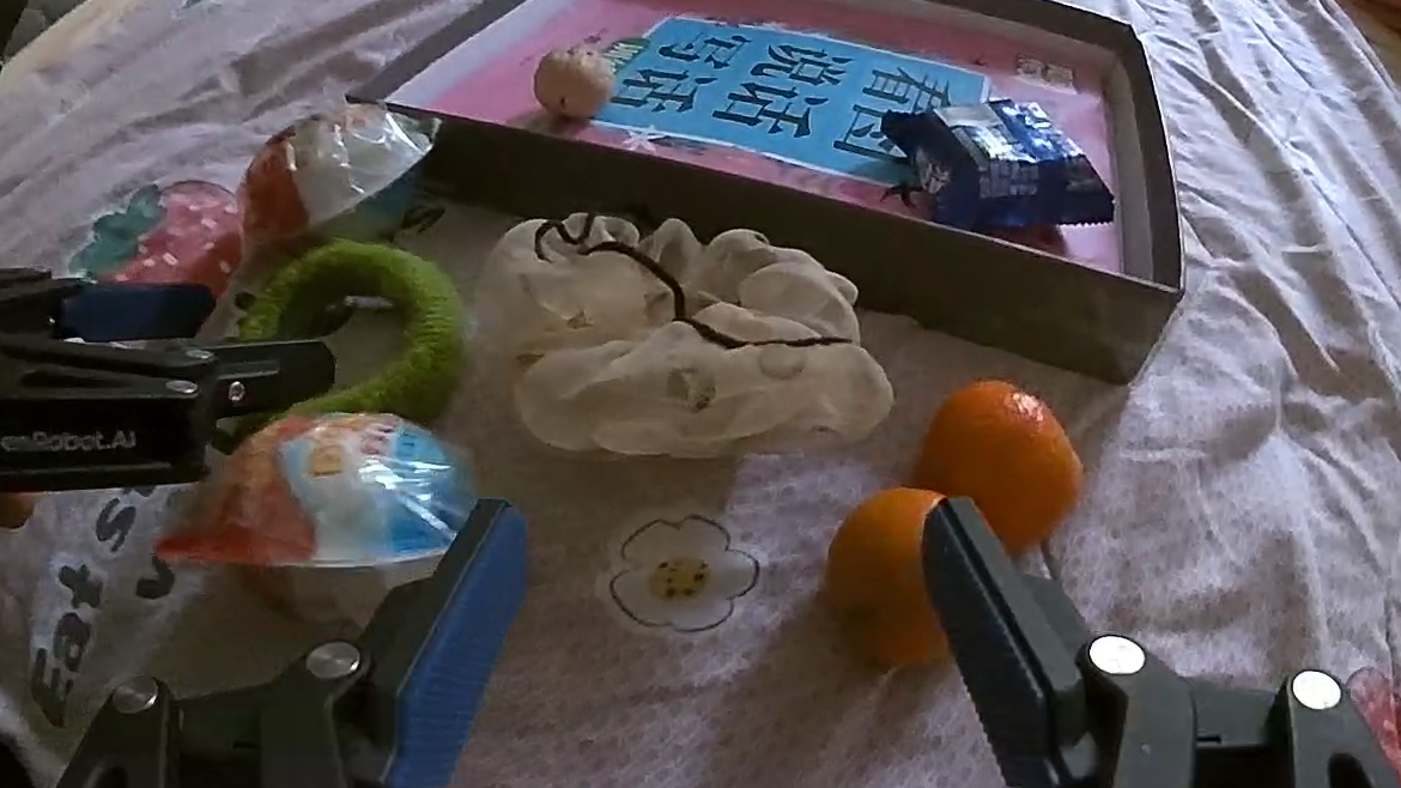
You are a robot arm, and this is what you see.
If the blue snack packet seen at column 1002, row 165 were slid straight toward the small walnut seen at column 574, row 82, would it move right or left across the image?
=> left
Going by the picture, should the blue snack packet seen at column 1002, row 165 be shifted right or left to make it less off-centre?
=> left
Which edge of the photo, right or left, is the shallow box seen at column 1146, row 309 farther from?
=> left
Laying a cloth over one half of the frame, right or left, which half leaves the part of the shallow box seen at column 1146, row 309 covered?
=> right
